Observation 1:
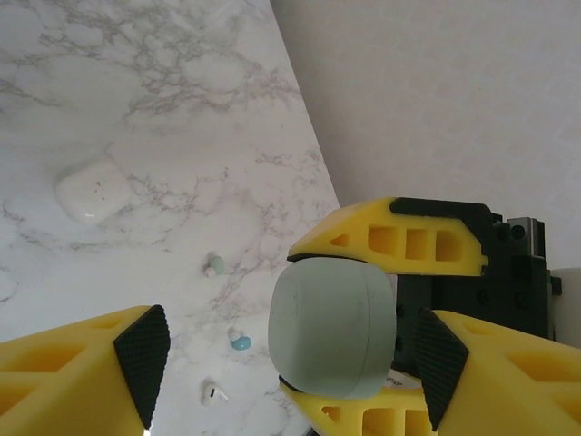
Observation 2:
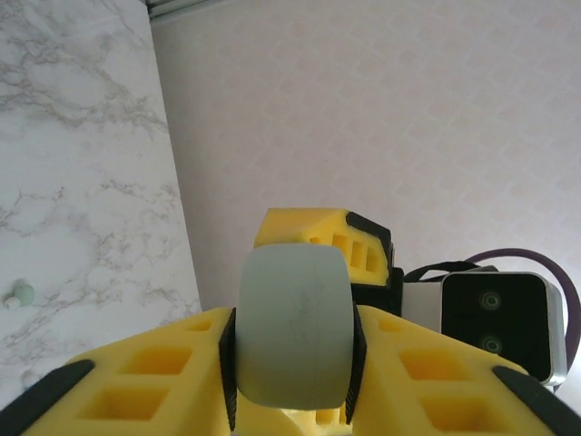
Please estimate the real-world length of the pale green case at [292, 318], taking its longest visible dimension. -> About 1.6 inches.
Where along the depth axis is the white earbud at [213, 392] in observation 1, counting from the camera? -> About 14.3 inches.
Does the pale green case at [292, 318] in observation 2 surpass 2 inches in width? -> No.
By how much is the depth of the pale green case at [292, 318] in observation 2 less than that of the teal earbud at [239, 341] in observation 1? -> 12.6 inches.
